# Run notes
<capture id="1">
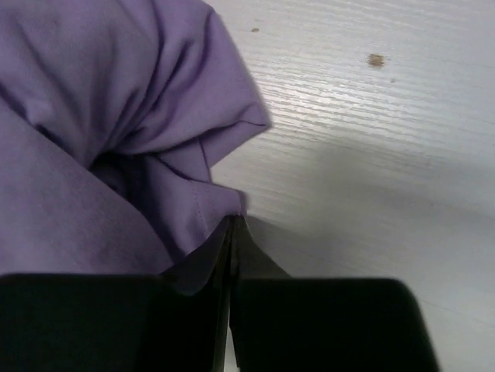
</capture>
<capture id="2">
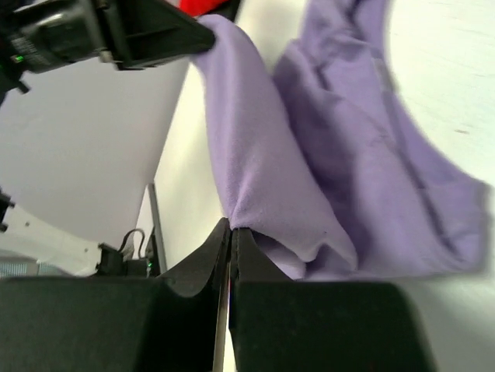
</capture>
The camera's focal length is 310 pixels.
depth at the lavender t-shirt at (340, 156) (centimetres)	23
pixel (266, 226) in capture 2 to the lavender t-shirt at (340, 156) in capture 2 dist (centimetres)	12
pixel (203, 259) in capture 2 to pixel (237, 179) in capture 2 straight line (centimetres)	7
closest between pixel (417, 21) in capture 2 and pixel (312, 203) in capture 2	pixel (312, 203) in capture 2
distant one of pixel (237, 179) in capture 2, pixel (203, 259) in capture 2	pixel (237, 179) in capture 2
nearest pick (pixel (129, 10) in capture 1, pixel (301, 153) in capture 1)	pixel (129, 10) in capture 1
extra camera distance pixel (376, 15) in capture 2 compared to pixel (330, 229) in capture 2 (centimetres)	6
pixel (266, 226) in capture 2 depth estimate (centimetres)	14
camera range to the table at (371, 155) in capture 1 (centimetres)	13
